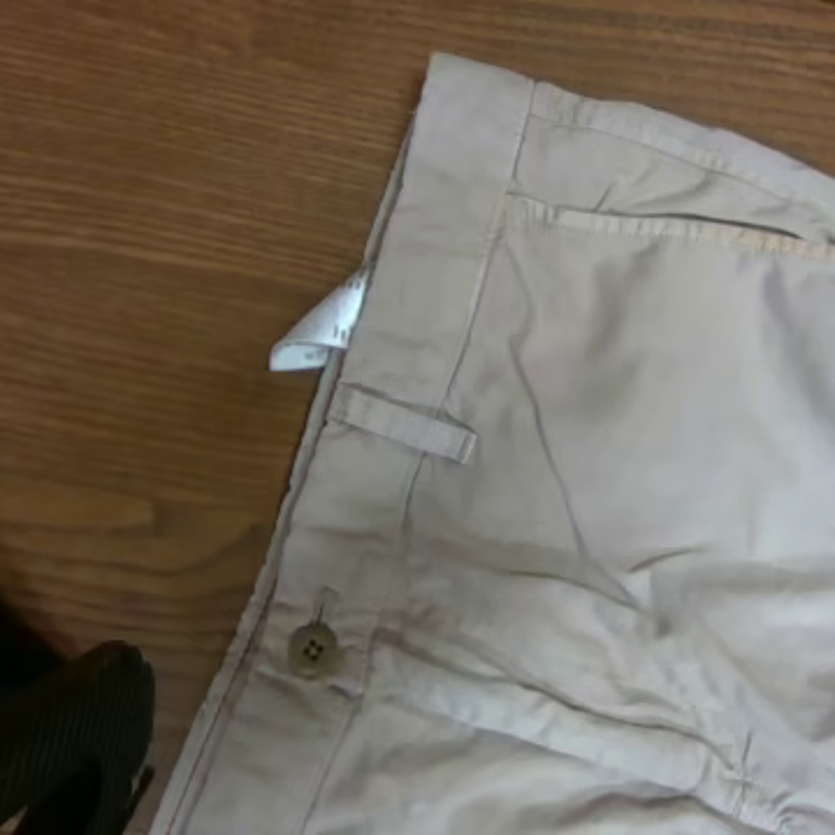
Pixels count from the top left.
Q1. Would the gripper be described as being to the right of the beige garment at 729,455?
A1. No.

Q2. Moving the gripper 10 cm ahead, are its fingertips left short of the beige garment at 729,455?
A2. Yes.

